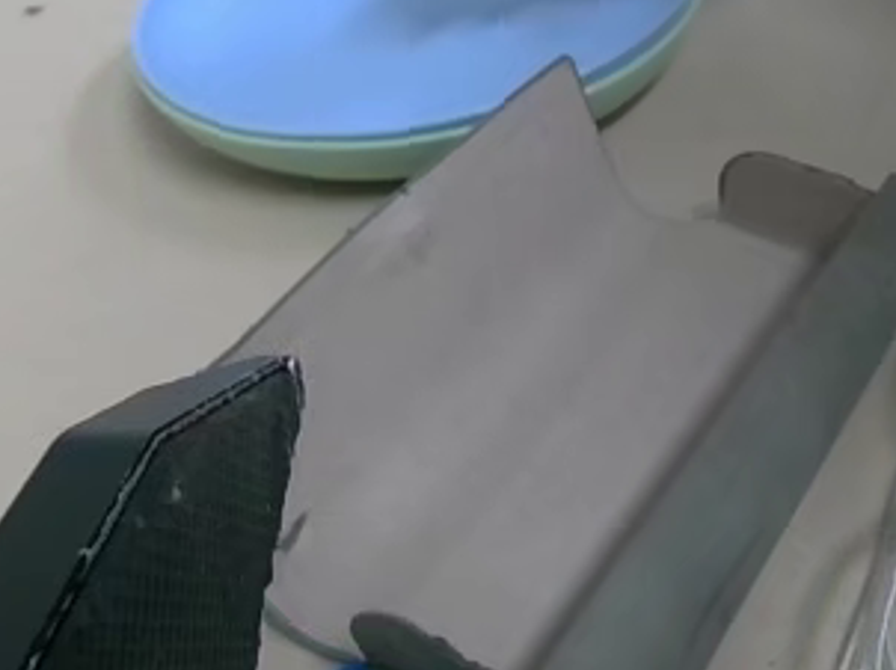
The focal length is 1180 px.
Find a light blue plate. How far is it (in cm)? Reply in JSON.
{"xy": [313, 45], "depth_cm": 40.8}
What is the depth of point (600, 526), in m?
0.24
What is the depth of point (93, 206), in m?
0.36
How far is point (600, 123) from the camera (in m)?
0.36
